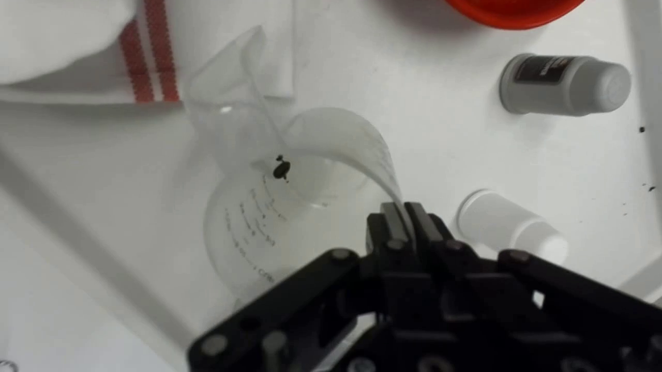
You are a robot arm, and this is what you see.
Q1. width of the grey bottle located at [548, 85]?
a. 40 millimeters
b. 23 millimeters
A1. a

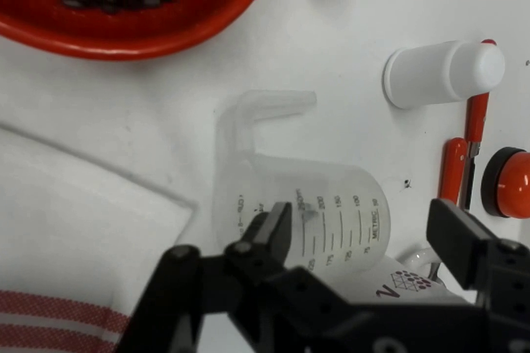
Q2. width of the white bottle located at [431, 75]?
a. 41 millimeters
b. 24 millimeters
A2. a

